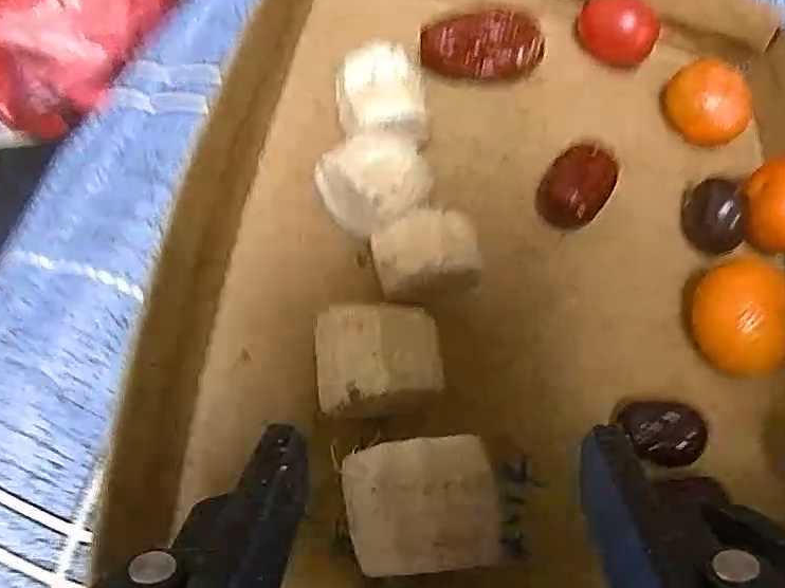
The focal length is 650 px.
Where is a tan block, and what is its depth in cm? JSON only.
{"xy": [421, 504], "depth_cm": 13.5}
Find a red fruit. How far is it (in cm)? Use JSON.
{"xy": [615, 26], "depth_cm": 23.4}
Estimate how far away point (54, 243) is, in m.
0.179
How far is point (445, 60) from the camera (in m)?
0.219
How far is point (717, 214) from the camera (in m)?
0.203
